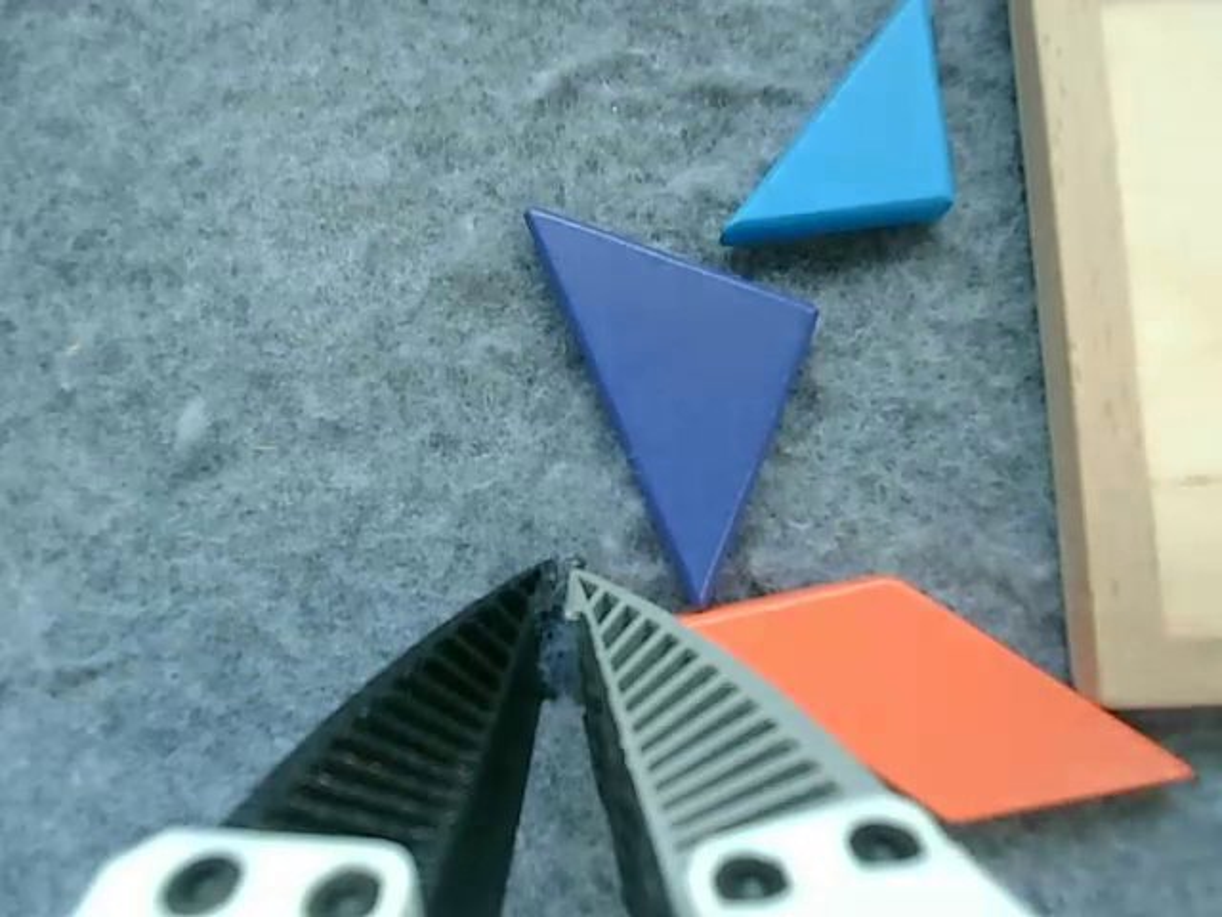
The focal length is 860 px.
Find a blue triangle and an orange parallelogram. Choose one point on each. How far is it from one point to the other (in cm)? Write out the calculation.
Blue triangle: at (867, 163), depth ≈ 12.7 cm
Orange parallelogram: at (957, 721), depth ≈ 11.9 cm
Gap in the image plane ≈ 8.0 cm
Depth gap = 12.7 − 11.9 = 0.8 cm
Distance = √(gap in the image plane² + depth gap²) = √(8.0² + 0.8²) = 8.0 cm
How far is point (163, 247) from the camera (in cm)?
14.5
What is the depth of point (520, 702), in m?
0.107
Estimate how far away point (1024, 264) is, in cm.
13.3
